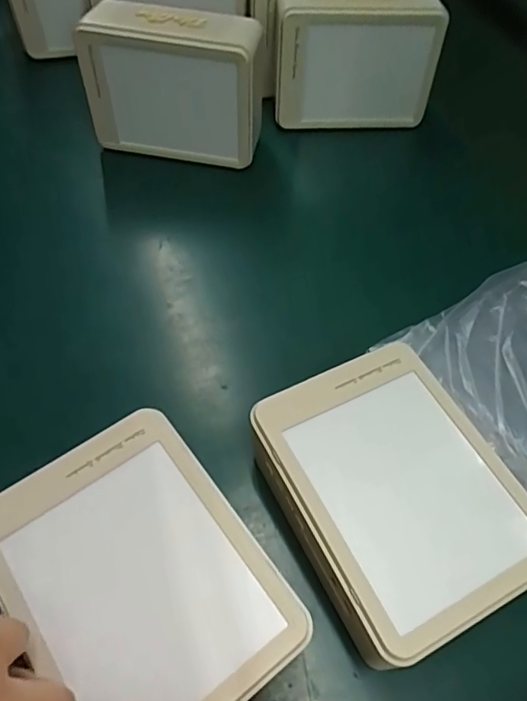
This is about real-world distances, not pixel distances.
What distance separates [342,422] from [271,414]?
0.100 meters

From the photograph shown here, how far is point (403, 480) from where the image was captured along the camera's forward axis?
0.381m

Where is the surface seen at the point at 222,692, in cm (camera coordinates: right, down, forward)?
(-1.6, 13.7, 21.5)

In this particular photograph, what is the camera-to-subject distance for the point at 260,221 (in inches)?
23.24

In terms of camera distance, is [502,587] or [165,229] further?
[165,229]

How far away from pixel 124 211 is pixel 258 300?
20.5 cm

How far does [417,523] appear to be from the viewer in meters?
0.381

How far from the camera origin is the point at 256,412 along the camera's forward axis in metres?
0.286

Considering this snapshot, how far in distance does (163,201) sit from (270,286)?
0.182 meters

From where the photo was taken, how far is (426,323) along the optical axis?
0.343 meters

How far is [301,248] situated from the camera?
0.636 meters

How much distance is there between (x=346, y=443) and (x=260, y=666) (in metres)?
0.180

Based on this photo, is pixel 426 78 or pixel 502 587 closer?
pixel 502 587

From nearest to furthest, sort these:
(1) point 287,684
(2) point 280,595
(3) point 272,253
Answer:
(2) point 280,595 → (1) point 287,684 → (3) point 272,253

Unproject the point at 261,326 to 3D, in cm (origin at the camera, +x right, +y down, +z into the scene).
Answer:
(-0.2, -3.1, 70.9)

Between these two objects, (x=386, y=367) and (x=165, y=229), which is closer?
(x=386, y=367)

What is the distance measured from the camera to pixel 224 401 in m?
0.350

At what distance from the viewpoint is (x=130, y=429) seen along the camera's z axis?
10.94 inches

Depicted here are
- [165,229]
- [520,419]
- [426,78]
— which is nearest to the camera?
[520,419]

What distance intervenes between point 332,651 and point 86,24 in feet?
1.452

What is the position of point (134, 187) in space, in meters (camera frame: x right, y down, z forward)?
(-0.122, -0.154, 0.519)

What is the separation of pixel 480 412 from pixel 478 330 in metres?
0.064

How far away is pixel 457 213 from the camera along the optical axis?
109.7 centimetres
